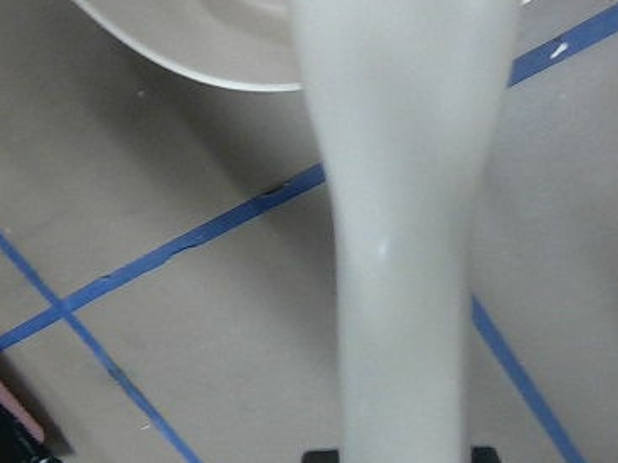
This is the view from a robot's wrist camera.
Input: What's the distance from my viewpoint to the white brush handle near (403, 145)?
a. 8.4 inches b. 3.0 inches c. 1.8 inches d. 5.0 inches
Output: d. 5.0 inches
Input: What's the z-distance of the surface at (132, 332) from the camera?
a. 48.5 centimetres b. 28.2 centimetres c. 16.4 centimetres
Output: a. 48.5 centimetres
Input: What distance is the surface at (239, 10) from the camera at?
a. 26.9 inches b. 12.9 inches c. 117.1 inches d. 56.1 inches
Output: b. 12.9 inches
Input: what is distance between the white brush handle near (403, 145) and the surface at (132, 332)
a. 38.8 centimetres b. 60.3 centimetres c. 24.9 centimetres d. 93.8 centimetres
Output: a. 38.8 centimetres
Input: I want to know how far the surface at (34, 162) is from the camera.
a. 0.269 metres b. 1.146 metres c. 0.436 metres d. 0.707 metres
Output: c. 0.436 metres
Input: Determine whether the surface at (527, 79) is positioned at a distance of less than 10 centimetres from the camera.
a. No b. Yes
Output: a. No
